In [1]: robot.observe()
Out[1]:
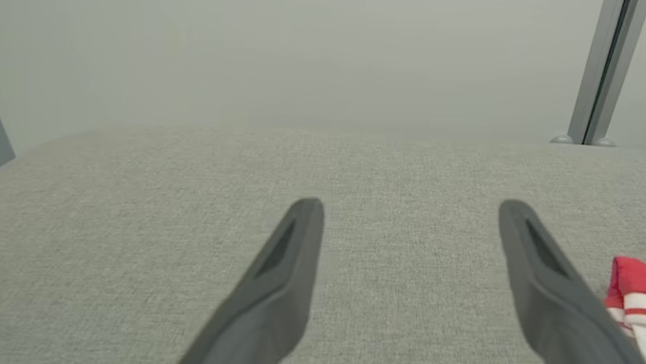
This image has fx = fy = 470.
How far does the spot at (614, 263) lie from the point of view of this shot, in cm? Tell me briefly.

Roughly 23.9 cm.

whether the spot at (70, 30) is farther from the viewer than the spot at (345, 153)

yes

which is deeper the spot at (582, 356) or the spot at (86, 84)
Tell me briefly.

the spot at (86, 84)

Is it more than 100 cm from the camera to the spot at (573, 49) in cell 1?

no

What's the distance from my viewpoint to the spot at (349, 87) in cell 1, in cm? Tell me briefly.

I'd estimate 74.3 cm.

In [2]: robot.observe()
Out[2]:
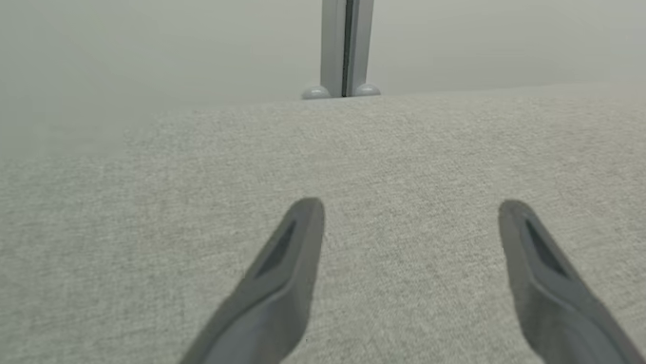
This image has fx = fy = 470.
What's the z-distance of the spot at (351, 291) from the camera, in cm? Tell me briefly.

Around 17.2 cm.

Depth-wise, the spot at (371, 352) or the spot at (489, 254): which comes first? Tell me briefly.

The spot at (371, 352) is nearer.

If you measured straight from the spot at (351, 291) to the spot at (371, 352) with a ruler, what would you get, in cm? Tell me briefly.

2.6 cm

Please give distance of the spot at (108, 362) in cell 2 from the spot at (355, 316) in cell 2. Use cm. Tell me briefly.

Looks like 7.5 cm.

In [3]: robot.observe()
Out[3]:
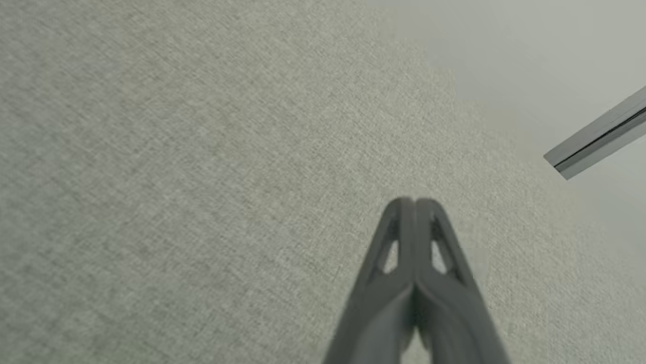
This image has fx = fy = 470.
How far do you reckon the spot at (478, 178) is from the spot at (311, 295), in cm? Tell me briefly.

Looks like 16.0 cm.

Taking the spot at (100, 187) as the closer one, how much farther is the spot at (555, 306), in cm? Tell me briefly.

9.5 cm behind.

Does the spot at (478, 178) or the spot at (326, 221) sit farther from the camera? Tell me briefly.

Looks like the spot at (478, 178).

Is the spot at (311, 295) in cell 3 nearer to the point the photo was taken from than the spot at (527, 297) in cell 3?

yes

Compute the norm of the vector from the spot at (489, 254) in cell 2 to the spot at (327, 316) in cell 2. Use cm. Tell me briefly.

They're about 7.1 cm apart.

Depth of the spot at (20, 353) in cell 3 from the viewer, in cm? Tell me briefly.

Looks like 13.4 cm.

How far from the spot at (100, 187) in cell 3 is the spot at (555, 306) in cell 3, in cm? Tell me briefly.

approx 24.0 cm

